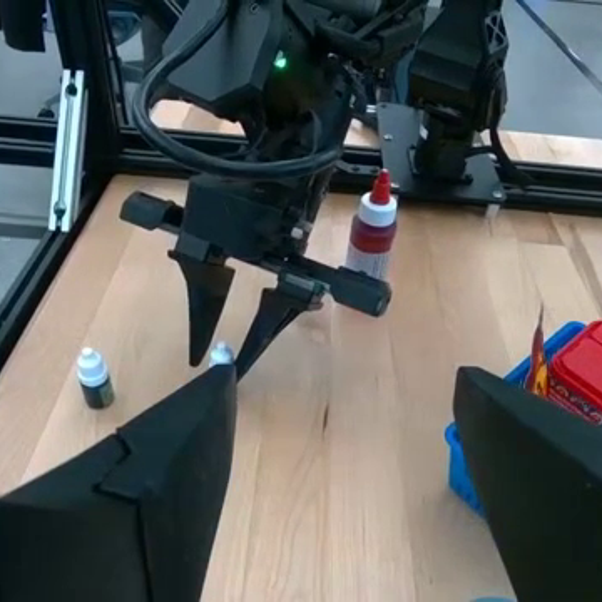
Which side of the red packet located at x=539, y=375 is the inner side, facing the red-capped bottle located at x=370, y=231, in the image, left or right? left
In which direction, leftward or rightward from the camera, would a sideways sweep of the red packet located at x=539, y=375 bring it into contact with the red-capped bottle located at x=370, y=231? leftward
